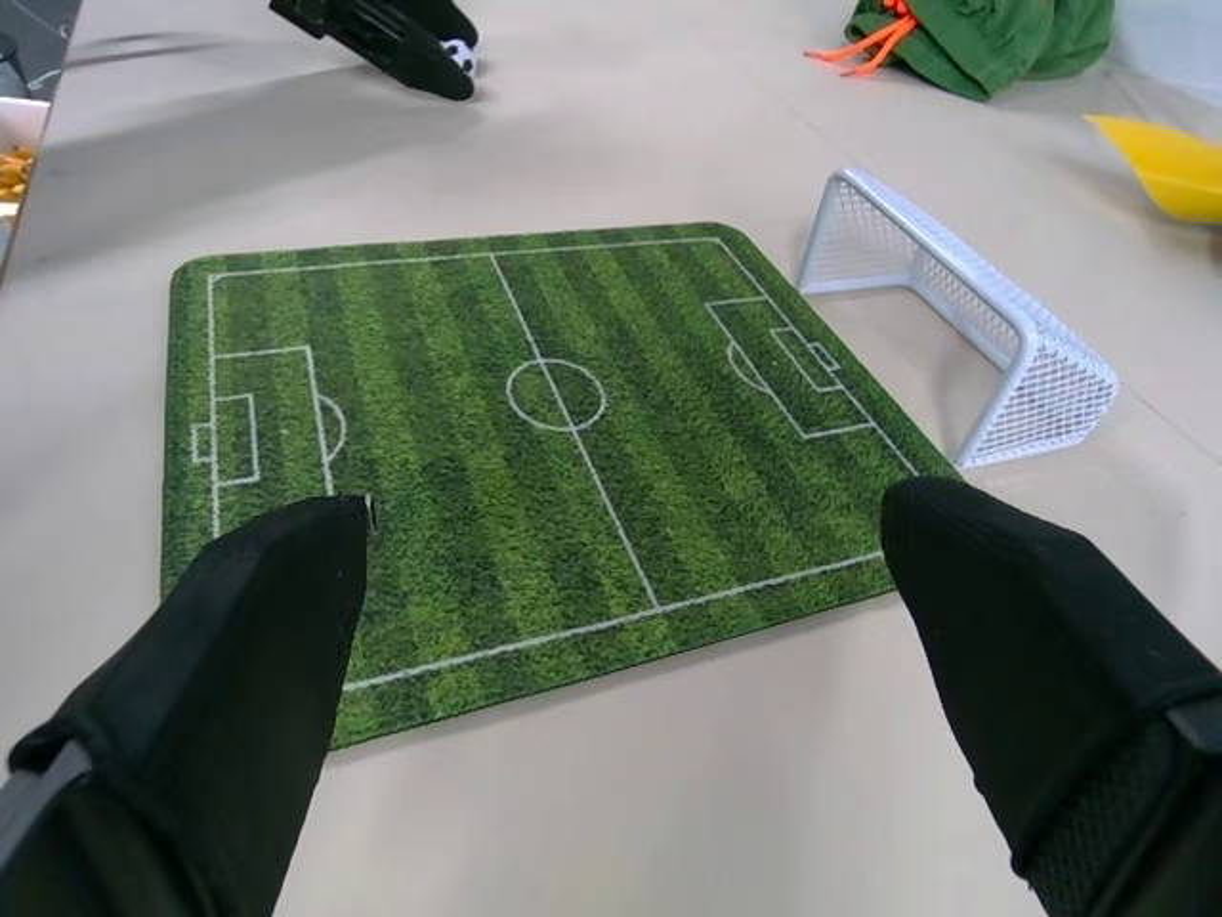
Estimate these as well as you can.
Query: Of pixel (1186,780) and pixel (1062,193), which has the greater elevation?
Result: pixel (1186,780)
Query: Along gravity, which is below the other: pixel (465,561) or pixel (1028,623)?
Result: pixel (465,561)
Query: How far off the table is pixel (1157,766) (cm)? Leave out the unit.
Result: 11.3
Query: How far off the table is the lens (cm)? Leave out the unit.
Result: 16.6
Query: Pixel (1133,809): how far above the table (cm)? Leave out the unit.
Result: 10.9
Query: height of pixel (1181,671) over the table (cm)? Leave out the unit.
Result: 11.7
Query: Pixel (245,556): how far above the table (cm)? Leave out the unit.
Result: 10.3
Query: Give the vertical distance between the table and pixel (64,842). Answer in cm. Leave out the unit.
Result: 10.9
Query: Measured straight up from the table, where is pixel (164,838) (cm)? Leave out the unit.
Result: 10.1
